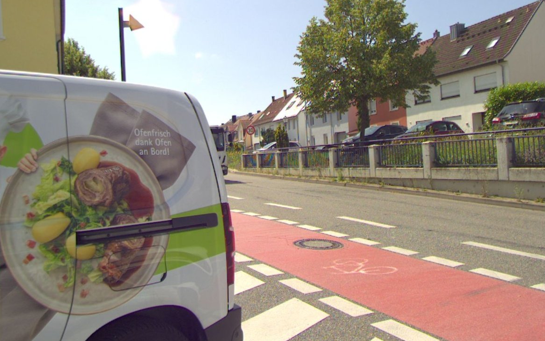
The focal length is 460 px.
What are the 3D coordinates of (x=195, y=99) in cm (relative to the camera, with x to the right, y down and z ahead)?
(-40, -36, 238)

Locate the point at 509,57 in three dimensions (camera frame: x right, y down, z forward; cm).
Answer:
(1819, -844, 3728)

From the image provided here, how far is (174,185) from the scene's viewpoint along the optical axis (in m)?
2.23

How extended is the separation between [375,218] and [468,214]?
89.2 inches

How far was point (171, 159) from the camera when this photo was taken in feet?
7.32

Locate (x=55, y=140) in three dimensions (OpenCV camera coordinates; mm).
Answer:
(-941, -122, 1910)

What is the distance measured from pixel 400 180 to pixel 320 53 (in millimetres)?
6918

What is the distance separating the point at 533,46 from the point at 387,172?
29076mm

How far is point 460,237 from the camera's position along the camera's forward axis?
7822 millimetres

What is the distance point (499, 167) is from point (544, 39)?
3222 centimetres

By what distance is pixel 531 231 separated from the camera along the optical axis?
850 centimetres

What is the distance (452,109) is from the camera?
42.2 metres

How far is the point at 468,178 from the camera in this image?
14298 mm

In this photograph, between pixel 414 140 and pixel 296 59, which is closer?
pixel 414 140

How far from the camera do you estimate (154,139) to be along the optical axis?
219 cm

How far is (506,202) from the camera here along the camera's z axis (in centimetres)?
1281

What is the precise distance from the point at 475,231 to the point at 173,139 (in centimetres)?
739

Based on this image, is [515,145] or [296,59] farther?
[296,59]

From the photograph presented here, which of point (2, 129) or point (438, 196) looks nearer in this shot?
point (2, 129)

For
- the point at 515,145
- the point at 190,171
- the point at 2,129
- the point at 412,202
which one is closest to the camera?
the point at 2,129

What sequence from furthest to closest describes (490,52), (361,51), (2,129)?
(490,52), (361,51), (2,129)

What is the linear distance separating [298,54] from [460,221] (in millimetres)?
13592

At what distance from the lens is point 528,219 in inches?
391
